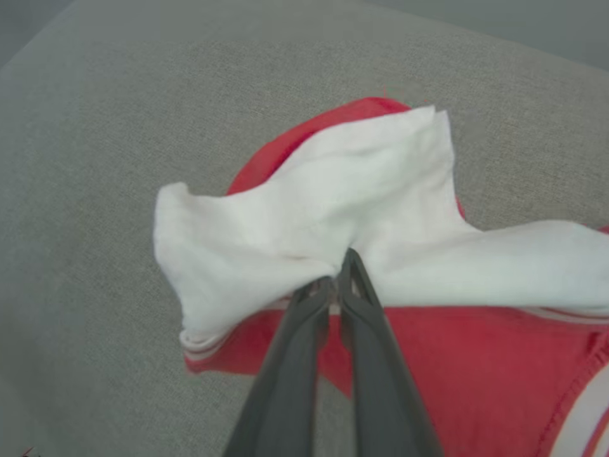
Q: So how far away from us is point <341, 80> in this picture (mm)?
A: 265
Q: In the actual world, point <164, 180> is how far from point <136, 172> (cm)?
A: 3.1
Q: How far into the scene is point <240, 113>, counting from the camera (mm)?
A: 270
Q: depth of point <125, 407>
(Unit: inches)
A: 8.4
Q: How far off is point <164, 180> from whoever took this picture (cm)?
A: 26.0
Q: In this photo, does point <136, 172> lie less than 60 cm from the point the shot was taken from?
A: Yes.
